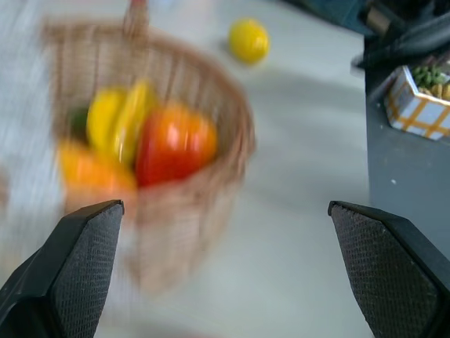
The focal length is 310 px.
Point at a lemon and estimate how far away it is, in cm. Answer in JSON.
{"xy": [248, 37], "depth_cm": 44.0}
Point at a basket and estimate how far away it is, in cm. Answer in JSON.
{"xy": [182, 216], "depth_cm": 15.4}
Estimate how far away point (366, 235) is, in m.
0.082
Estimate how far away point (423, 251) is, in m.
0.065
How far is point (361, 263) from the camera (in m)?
0.084
